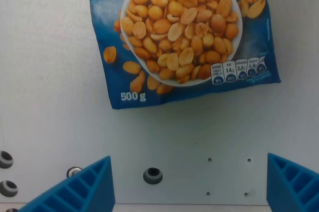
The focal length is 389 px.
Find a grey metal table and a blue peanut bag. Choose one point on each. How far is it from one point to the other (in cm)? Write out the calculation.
Grey metal table: pixel (313, 116), depth ~ 34.4 cm
Blue peanut bag: pixel (180, 33), depth ~ 29.0 cm
Difference across the image ~ 13.0 cm
Depth difference = 34.4 - 29.0 = 5.4 cm
Distance = sqrt(difference across the image**2 + depth difference**2) = sqrt(13.0**2 + 5.4**2) = 14.1 cm
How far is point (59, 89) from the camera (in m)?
0.331
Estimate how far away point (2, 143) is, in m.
0.352
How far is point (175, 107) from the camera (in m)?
0.339
